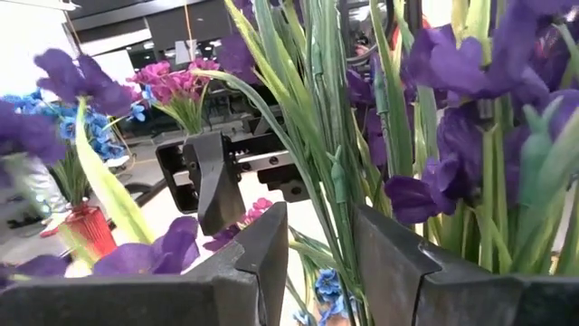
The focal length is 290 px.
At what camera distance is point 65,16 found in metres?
4.662

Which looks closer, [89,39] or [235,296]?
[235,296]

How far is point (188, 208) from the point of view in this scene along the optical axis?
0.751ft

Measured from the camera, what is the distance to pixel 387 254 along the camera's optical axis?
2.91 inches

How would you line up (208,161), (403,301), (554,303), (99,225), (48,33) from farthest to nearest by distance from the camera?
(48,33), (99,225), (208,161), (403,301), (554,303)

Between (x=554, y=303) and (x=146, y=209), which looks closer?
(x=554, y=303)

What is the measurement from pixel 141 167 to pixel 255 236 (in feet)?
14.339

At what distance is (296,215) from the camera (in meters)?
0.583

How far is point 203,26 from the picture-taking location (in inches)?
179.72

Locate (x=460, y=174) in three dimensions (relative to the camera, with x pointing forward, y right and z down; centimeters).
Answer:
(9.7, 5.6, 0.3)

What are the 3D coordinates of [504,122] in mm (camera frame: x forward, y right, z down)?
(88, 64, -13)

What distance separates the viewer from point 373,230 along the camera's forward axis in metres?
0.083

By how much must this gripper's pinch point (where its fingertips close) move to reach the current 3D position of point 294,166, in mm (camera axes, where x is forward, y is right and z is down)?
(104, -9, -19)

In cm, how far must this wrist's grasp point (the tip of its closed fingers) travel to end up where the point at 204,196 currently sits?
6.8

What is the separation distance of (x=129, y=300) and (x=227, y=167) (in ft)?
0.511

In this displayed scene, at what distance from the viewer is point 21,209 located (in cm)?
302.8

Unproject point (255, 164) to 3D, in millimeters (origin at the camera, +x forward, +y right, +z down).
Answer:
(209, -26, -1)

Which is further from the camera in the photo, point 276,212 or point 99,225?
point 99,225

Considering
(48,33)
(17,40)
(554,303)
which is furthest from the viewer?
(48,33)

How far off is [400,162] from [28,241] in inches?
137.81

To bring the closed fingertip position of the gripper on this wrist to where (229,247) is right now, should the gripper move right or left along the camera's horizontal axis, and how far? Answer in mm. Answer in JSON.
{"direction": "left", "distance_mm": 25}

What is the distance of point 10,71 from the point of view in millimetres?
3888

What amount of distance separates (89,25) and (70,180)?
18.511 feet

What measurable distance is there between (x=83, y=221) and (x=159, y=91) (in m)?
0.273

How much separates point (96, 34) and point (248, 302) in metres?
6.074

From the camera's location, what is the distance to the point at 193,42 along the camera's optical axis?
14.721 ft

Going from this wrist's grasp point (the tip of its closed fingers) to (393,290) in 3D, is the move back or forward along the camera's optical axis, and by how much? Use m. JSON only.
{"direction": "back", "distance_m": 0.039}
